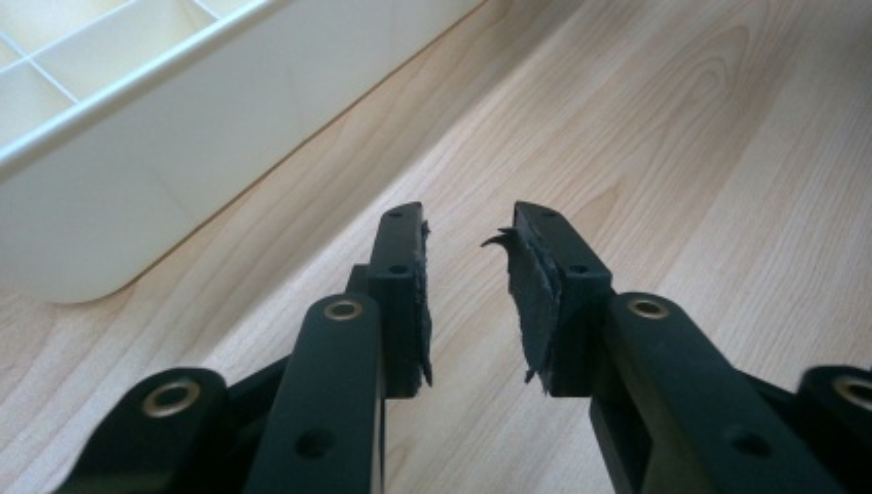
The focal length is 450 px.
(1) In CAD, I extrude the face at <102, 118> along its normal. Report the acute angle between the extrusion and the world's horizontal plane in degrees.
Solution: 5
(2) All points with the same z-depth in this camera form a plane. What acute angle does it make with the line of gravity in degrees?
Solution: 64
